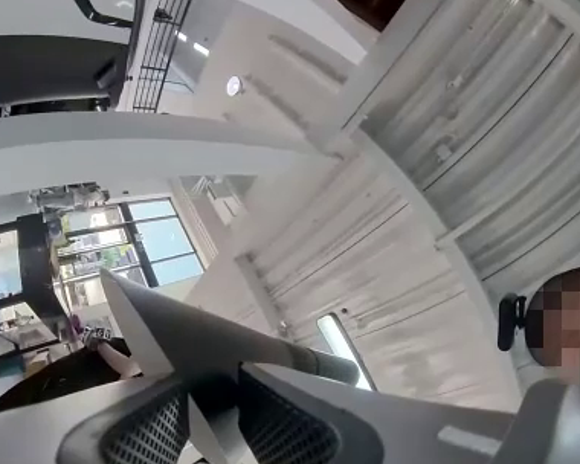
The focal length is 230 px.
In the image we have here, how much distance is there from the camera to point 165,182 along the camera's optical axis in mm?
7621

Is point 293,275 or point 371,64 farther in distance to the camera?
point 293,275

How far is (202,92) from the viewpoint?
7002mm

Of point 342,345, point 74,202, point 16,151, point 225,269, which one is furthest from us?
point 74,202

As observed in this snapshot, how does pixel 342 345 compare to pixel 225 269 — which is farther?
pixel 225 269

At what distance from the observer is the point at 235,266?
280.4 centimetres

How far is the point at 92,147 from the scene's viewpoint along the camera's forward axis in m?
0.622

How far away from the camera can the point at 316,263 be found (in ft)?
7.708

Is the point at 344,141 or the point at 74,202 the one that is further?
the point at 74,202

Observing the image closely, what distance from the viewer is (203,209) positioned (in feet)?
24.332

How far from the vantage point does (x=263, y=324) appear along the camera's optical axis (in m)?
2.719

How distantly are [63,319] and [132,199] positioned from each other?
7.574 m

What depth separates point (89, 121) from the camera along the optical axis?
0.644 m

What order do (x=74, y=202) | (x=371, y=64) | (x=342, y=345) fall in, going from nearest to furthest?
(x=371, y=64) → (x=342, y=345) → (x=74, y=202)

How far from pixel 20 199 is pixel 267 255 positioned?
492.6 cm

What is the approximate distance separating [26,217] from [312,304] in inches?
98.90

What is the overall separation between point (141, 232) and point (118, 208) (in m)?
1.293

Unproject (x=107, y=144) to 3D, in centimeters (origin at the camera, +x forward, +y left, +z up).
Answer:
(66.3, 64.7, 35.6)

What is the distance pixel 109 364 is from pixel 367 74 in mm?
2436

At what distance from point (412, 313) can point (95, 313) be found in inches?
251.97

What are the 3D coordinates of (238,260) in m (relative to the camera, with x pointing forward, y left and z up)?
(2.847, 0.633, -0.353)

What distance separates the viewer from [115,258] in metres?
5.481

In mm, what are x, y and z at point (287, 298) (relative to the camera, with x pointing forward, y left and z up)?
(2633, 8, -761)
